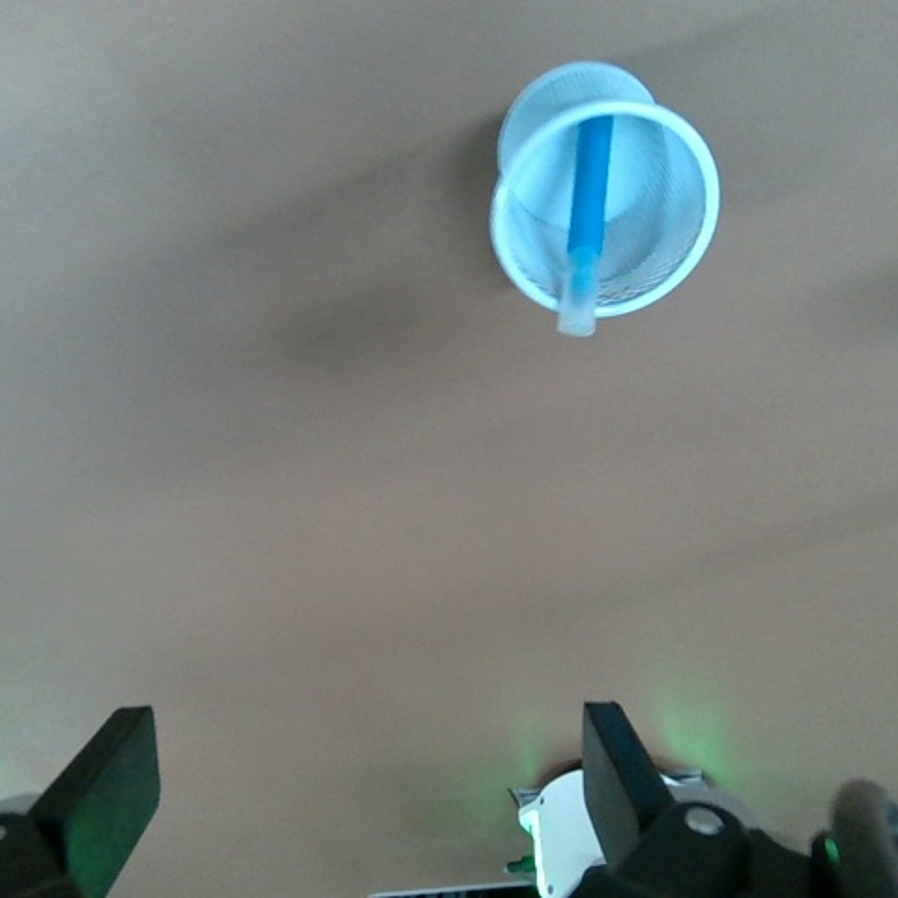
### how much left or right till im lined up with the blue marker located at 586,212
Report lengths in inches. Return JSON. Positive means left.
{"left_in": -3.4}

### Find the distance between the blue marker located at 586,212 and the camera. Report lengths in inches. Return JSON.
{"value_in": 12.7}

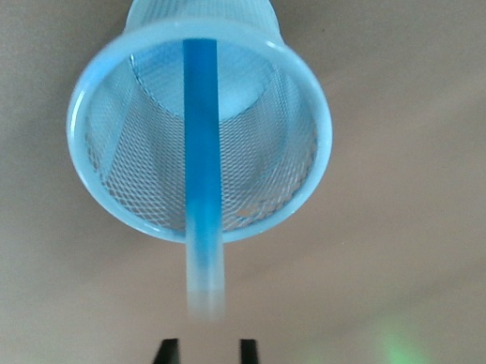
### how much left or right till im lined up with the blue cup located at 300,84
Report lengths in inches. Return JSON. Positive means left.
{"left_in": -1.3}

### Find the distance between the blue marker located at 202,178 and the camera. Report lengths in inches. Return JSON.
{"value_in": 5.7}

